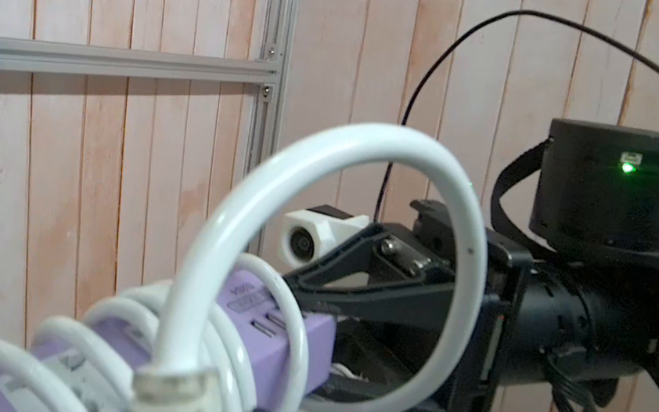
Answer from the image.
pixel (120, 159) depth value (cm): 64
shallower of pixel (372, 15) and pixel (310, 177): pixel (310, 177)
pixel (463, 189) range from camera (cm): 15
greater camera distance (pixel (87, 88), pixel (639, 357)): pixel (87, 88)
pixel (587, 137) depth value (cm): 29
pixel (587, 137) distance from pixel (639, 357) (cm): 10
pixel (372, 15) distance from pixel (310, 177) (cm): 73
